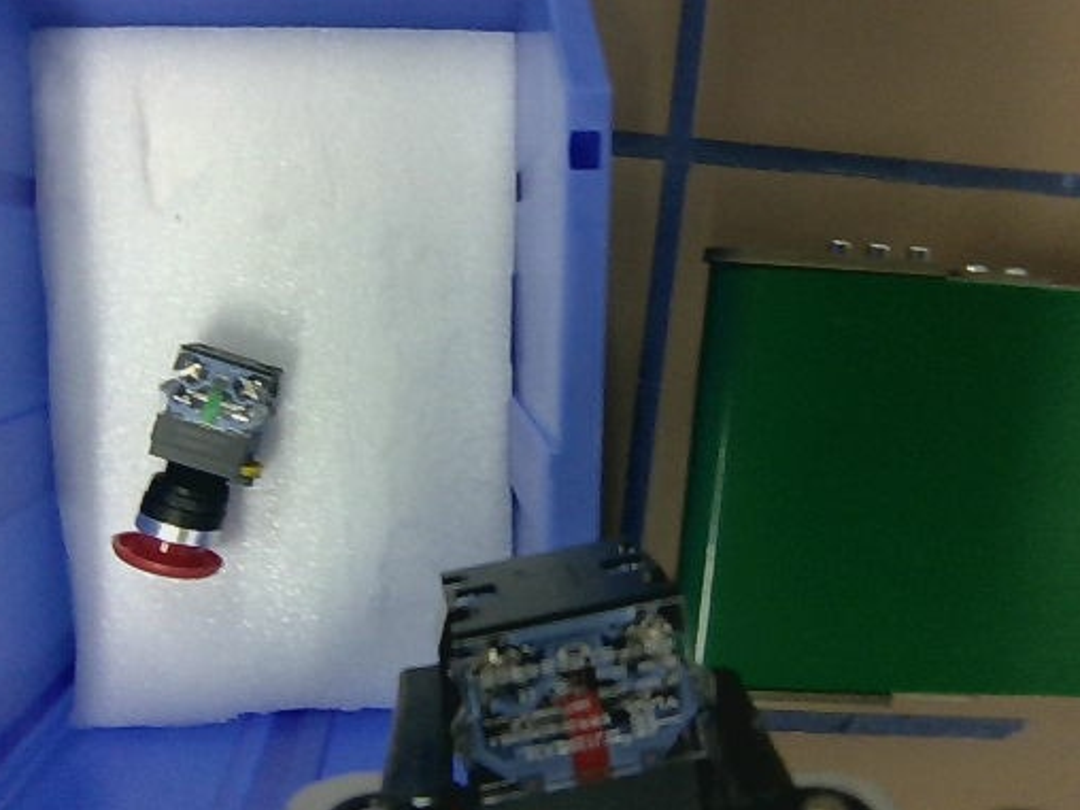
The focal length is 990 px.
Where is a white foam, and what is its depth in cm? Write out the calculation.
Position in the image: (283, 196)
Opposite edges: (273, 30), (273, 709)
Apparent size = 709 - 30 = 679 px
Physical size ≈ 25.5 cm
Depth = focal length * physical size / apparent size = 990 * 25.5 / 679 = 37.2 cm
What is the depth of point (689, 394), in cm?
41.5
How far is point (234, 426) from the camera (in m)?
0.347
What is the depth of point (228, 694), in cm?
37.8
